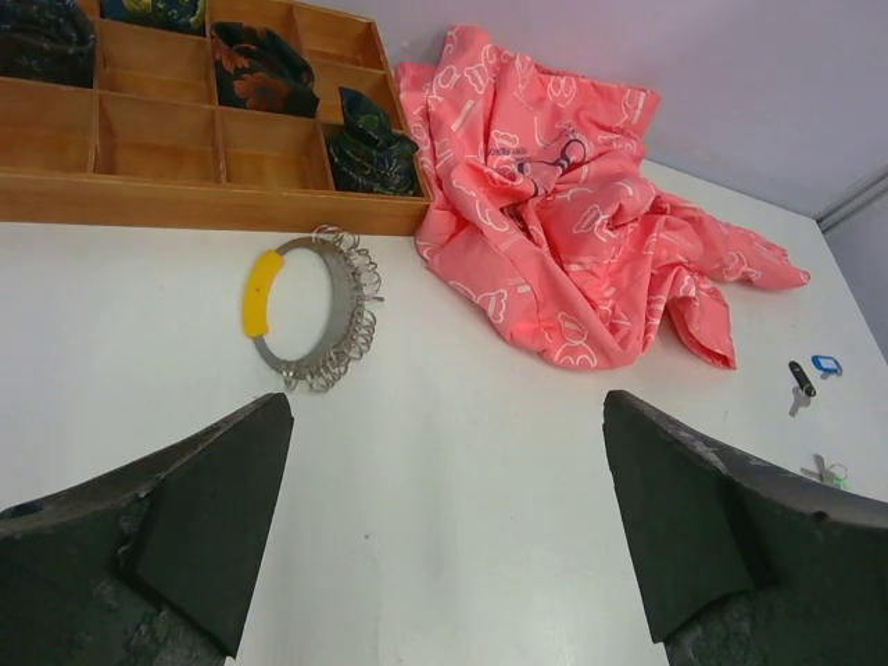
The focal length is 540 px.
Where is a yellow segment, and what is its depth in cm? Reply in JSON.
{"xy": [267, 269], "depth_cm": 43.8}
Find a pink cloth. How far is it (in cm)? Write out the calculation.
Position in the image: (547, 229)
Edges: (421, 65), (734, 362)
Span in pixels = sqrt((734 - 421)^2 + (362 - 65)^2) = 431 px
Actual span: about 47.4 cm
Distance from the camera = focal length * actual span / span in pixels = 540 * 47.4 / 431 = 59.4 cm
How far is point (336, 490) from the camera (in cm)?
37.6
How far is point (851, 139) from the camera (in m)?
0.79
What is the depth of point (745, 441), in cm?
56.7
